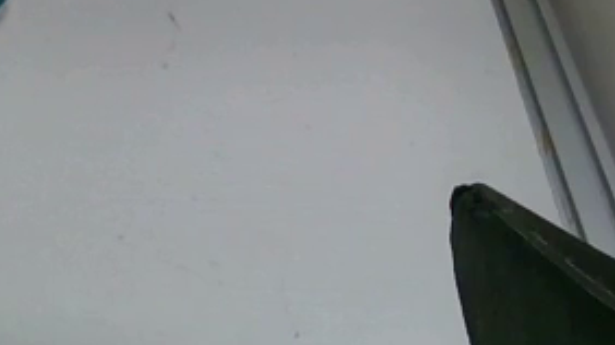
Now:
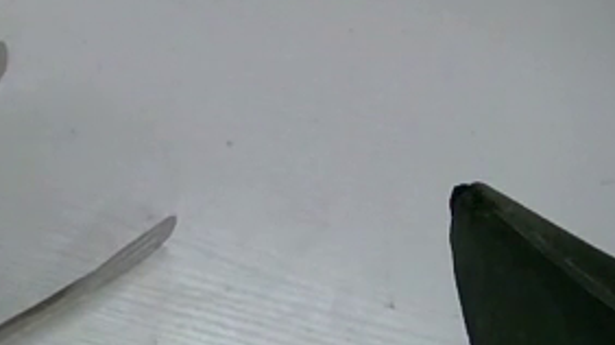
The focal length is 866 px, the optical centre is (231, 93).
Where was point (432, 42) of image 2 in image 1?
[288, 105]
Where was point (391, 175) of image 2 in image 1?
[272, 224]
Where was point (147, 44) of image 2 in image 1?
[31, 176]
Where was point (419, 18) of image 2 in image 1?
[272, 88]
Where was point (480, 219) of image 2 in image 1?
on the gripper
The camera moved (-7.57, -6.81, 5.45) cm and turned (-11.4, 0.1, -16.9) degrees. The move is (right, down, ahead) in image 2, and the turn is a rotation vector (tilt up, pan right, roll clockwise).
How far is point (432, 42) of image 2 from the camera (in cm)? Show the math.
In image 1: (288, 105)
Lens distortion: small
Corrected for the turn = (288, 105) rotated by (11.4, -0.1, 16.9) degrees = (307, -50)
Parallax in x = 307 - 432 = -125 px
Pixels from centre = 307 - 231 = 76 px
Depth = (focal length × move right - pixels from centre × move ahead) / parallax = (866 × (-7.57) - 76 × 5.45) / (-125) = (-6555.62 - 414.2) / (-125) = -6969.82 / (-125) = 55.8 cm
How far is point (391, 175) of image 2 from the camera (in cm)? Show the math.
In image 1: (272, 224)
Lens distortion: small
Corrected for the turn = (272, 224) rotated by (11.4, -0.1, 16.9) degrees = (256, 59)
Parallax in x = 256 - 391 = -135 px
Pixels from centre = 256 - 231 = 25 px
Depth = (focal length × move right - pixels from centre × move ahead) / parallax = (866 × (-7.57) - 25 × 5.45) / (-135) = (-6555.62 - 136.25) / (-135) = -6691.87 / (-135) = 49.6 cm
